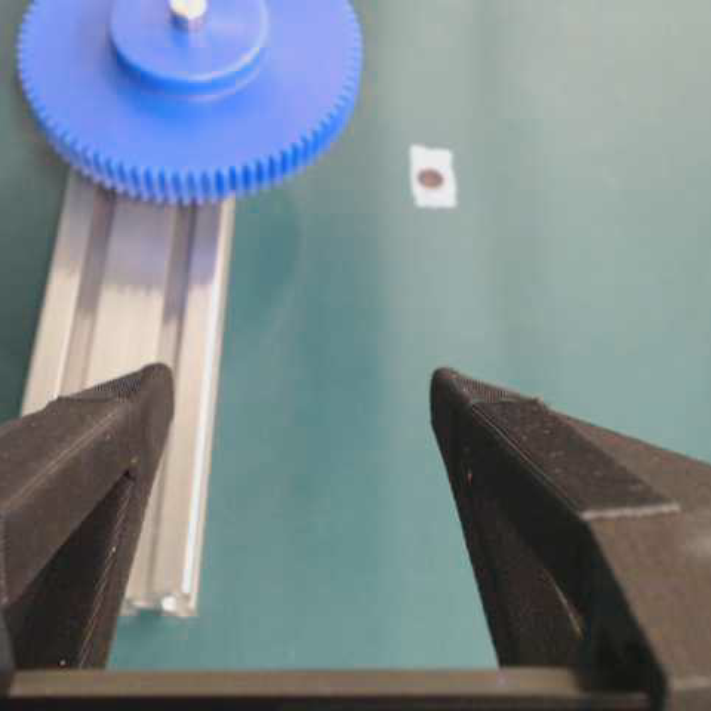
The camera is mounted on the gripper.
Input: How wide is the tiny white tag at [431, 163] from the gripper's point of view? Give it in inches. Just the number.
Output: 0.8
